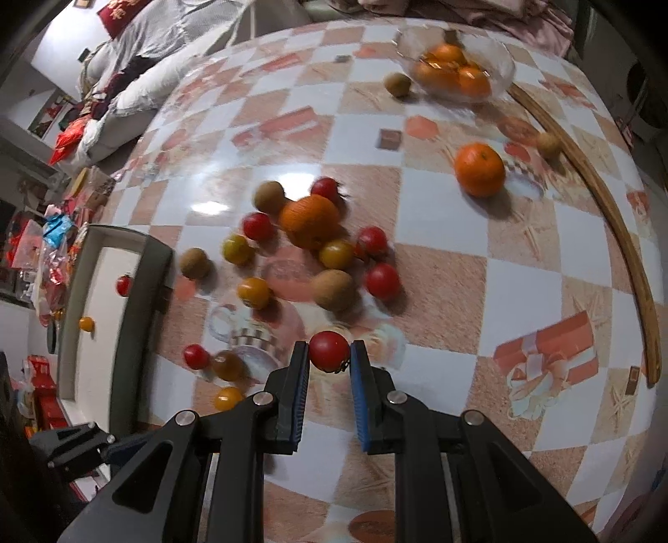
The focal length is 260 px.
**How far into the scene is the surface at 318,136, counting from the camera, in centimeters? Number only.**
20

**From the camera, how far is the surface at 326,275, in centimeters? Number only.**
15

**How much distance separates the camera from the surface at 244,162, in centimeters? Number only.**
22

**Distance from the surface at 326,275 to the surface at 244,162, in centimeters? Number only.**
15

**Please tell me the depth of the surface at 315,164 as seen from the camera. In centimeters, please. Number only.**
20

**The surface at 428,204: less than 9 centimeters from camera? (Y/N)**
N.

